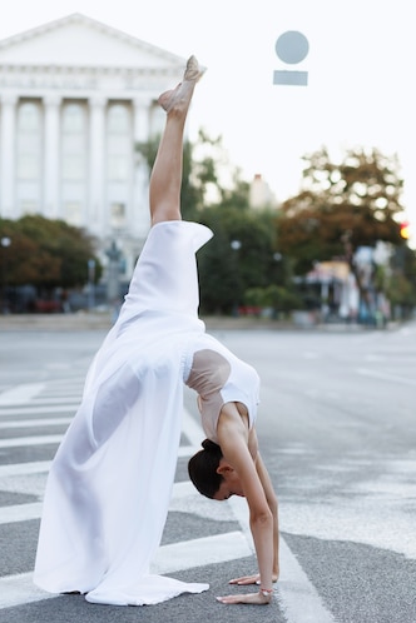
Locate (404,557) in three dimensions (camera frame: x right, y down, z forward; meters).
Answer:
(0.90, 1.13, 5.72)

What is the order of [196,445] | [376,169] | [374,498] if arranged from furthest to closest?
[376,169]
[196,445]
[374,498]

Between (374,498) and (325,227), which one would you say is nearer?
(374,498)

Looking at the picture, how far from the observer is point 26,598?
15.7 feet

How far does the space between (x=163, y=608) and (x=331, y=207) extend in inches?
2643

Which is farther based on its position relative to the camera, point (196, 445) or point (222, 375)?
point (196, 445)

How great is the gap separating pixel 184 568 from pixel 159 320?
1.16m

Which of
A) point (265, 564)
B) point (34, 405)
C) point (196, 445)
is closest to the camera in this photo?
point (265, 564)

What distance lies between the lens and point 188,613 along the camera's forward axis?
457 centimetres

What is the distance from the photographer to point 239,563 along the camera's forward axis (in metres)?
5.50

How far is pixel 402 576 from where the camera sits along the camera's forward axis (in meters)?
5.30

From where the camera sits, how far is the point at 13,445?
10350 millimetres

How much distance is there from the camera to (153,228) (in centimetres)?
494

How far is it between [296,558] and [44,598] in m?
1.34

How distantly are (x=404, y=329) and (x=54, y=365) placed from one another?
187ft

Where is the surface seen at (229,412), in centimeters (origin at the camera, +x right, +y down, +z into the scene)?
(8, 39, 480)

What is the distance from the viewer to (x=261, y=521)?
4745mm

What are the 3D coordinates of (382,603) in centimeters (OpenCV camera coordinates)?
(67, 112, 477)

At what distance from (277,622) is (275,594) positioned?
461 mm

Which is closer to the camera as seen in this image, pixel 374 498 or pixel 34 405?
pixel 374 498

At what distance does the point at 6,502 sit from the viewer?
7298 mm

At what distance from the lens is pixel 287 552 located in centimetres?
582

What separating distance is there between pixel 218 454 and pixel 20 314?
74.1 m
